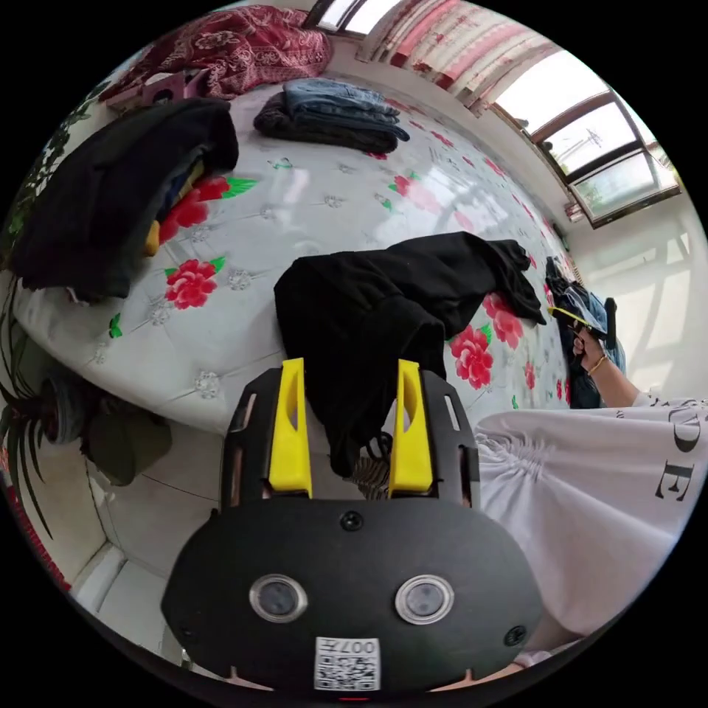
Estimate the camera's range to the flowered mattress at pixel (x=310, y=192).
0.390 meters
Kindly provide the distance between point (x=270, y=238) and point (x=508, y=362).
0.718 meters
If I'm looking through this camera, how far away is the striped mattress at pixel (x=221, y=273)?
Not in the image
So how far away from us is point (x=439, y=184) in this picture?
0.611 meters
